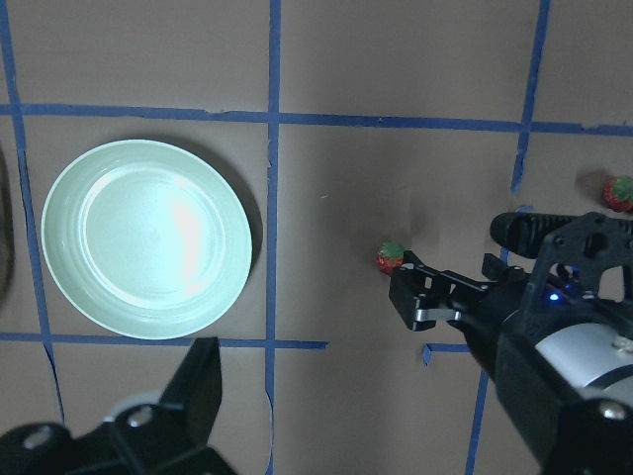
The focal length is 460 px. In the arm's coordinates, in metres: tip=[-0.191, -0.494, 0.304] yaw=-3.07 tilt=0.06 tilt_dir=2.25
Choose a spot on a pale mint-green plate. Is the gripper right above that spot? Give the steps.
Pale mint-green plate: pixel (145, 233)
Spot straight below the gripper: (331, 196)
Gap right in the image ≈ -0.183 m
Gap up in the image ≈ -0.031 m
Image right, in the arm's axes = (cos(yaw), sin(yaw)) = (cos(-3.07), sin(-3.07)) = (-0.997, -0.072)
Image up, in the arm's axes = (-sin(yaw), cos(yaw)) = (0.072, -0.997)
Move = gap right × image right + gap up × image up = -0.183 × (-0.997, -0.072) + (-0.031) × (0.072, -0.997) = (0.180, 0.044) m
New position = tip + move = (-0.191, -0.494) + (0.180, 0.044) = (-0.011, -0.450) m
Distance to move = √(0.180² + 0.044²) = 0.185 m
Lined up (within 0.02 m)? 0.185 ≥ 0.02, so no
